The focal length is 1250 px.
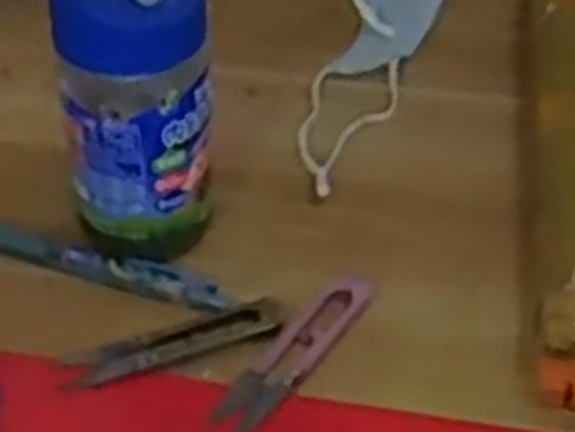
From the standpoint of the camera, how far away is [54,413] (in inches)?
20.25

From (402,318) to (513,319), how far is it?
0.163ft

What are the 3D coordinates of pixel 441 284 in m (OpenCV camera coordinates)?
(0.071, 0.031, 0.581)

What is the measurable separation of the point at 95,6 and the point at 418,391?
8.22 inches

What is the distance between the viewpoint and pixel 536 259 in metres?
0.59

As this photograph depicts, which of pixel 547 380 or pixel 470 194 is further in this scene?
pixel 470 194

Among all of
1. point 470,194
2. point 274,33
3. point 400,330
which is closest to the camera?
point 400,330

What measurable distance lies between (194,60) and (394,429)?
17.5 cm

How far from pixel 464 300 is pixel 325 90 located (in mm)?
164

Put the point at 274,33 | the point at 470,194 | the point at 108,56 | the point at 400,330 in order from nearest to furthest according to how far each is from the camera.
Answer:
1. the point at 108,56
2. the point at 400,330
3. the point at 470,194
4. the point at 274,33

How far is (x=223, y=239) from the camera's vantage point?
1.958ft

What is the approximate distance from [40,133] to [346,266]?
7.07 inches

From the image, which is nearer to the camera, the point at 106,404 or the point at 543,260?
the point at 106,404

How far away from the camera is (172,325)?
56.3 centimetres

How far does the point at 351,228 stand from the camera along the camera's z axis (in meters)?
0.60

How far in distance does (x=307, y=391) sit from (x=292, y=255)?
0.258ft

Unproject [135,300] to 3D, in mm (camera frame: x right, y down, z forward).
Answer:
(-70, 39, 573)

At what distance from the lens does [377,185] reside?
0.62 metres

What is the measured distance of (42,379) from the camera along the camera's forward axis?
53.0 cm

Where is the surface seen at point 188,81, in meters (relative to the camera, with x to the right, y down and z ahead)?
(-0.041, -0.056, 0.524)

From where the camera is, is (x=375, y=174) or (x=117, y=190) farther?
(x=375, y=174)

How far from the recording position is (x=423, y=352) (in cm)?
54.7

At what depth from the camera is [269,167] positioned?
64.2cm
